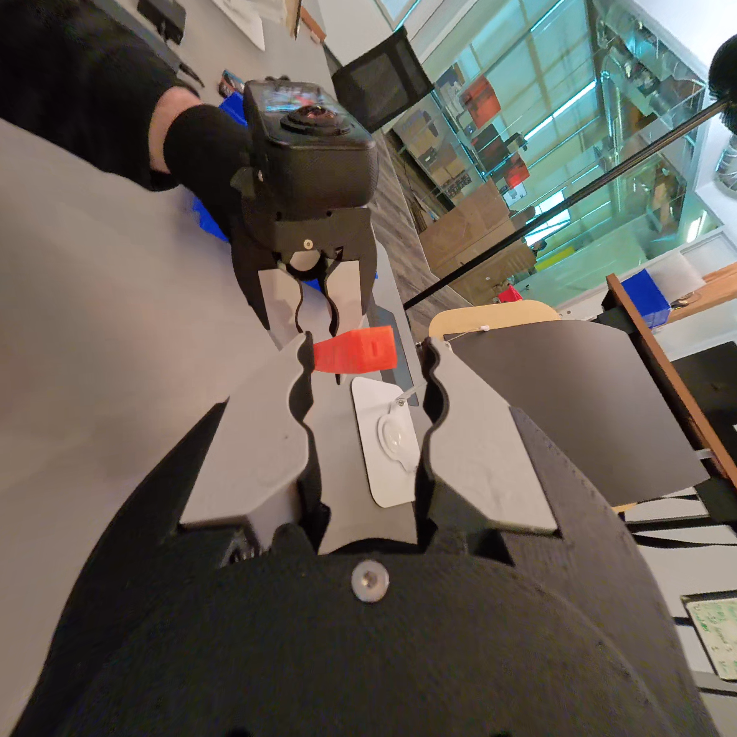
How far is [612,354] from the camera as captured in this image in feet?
1.794

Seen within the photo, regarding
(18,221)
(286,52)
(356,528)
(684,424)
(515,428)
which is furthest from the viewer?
(684,424)

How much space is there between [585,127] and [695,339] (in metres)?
4.022

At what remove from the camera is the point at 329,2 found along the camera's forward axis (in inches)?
142.68

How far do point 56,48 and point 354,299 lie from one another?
0.246 metres

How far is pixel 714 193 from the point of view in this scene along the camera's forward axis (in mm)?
2990

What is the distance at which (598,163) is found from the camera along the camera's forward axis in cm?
463.1

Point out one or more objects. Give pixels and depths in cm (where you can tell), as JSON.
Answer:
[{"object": "black board", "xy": [558, 406], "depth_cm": 46.6}, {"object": "blue bin", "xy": [207, 223]}, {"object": "bar", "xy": [354, 350], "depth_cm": 13.8}]

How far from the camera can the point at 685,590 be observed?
3080 mm

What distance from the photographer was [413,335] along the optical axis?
2549 millimetres

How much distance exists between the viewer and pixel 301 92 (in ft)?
0.479

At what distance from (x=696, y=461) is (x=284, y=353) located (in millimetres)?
710

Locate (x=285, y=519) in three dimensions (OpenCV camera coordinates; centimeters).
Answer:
(-1.8, 3.3, 6.8)

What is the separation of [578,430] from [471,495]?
48.5 cm

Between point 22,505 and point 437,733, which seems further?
point 22,505

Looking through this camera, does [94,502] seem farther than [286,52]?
No

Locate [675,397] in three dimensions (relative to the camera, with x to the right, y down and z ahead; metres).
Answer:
(1.261, 0.117, 1.268)

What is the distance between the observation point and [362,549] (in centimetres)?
42.3
